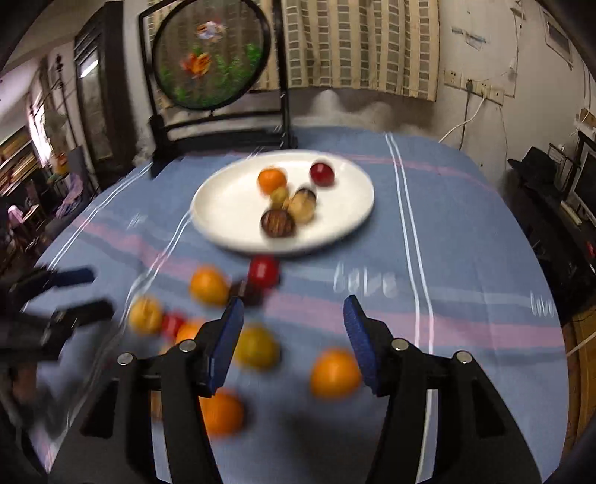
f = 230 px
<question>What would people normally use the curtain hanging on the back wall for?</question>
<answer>Covering a window</answer>
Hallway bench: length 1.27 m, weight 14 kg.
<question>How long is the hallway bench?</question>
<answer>1.27 m</answer>
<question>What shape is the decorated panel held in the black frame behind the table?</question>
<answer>The decorated panel is round.</answer>
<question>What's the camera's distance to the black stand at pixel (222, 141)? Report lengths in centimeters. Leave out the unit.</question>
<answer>47.0</answer>
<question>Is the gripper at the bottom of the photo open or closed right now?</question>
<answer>Open</answer>
